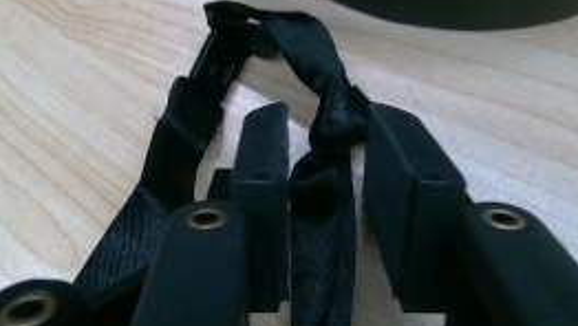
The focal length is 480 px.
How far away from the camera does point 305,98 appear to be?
0.112 metres

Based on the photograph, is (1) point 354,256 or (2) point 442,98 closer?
(1) point 354,256

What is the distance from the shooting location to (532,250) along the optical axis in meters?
0.063

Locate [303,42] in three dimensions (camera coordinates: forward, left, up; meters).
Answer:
(0.112, -0.003, 0.028)

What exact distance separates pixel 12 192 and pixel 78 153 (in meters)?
0.018

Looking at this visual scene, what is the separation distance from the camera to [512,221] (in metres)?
0.069

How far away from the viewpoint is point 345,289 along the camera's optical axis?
0.289 ft

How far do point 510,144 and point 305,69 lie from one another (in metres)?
0.054

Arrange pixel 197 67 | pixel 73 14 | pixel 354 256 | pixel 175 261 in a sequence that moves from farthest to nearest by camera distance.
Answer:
pixel 73 14 → pixel 197 67 → pixel 354 256 → pixel 175 261

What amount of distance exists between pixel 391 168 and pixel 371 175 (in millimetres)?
12

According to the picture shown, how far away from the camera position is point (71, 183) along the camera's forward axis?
0.121 metres

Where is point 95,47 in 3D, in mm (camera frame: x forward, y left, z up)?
(138, 57, 34)

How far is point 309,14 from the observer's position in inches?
5.40

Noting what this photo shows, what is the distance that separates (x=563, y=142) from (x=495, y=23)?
0.118 feet

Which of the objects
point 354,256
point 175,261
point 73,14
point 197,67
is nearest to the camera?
point 175,261

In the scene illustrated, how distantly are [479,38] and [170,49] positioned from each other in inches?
3.42

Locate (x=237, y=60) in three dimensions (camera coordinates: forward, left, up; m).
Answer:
(0.119, 0.013, 0.026)

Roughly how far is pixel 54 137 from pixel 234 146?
5.4 cm

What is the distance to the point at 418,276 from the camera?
0.077 meters

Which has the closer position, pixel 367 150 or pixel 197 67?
pixel 367 150

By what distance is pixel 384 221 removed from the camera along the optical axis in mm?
85

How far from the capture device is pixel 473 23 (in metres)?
0.127

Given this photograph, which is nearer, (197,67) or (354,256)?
(354,256)
